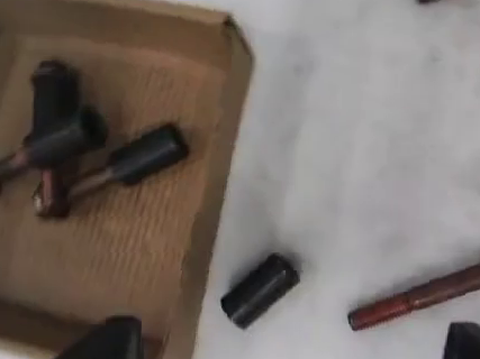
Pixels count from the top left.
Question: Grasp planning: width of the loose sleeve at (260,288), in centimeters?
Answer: 1.8

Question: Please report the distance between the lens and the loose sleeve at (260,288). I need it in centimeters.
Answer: 24.5

